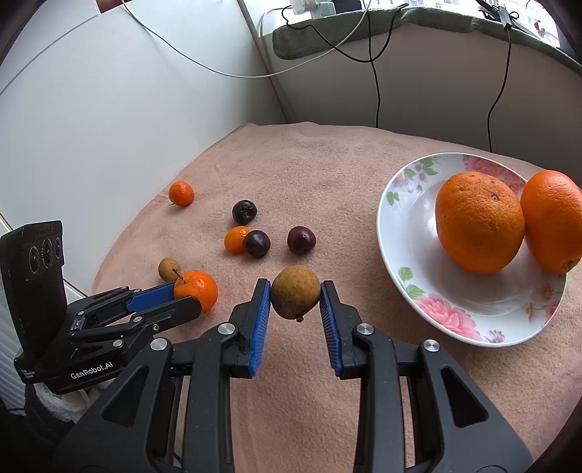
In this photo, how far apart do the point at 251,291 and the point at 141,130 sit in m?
0.33

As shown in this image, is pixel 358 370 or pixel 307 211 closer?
pixel 358 370

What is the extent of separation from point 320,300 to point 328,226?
0.328ft

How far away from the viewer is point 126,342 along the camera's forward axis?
9.1 centimetres

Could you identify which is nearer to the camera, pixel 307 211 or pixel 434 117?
pixel 307 211

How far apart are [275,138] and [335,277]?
273mm

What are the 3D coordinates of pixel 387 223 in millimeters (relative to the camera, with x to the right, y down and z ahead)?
(68, -4, 150)

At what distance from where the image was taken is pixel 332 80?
15.19 inches

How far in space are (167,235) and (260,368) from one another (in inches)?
8.74

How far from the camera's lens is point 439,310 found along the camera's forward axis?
0.335 feet

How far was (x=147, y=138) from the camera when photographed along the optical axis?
0.982ft

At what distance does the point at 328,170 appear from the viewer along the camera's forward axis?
25.3cm

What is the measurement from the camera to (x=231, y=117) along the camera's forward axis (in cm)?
42.8

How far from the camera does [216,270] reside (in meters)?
0.20

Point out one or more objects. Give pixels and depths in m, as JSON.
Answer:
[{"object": "plate", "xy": [400, 226], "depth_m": 0.154}]

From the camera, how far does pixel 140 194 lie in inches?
12.69

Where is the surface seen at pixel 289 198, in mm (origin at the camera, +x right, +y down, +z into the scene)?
(-3, -34, 246)

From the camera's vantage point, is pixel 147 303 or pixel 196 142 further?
pixel 196 142
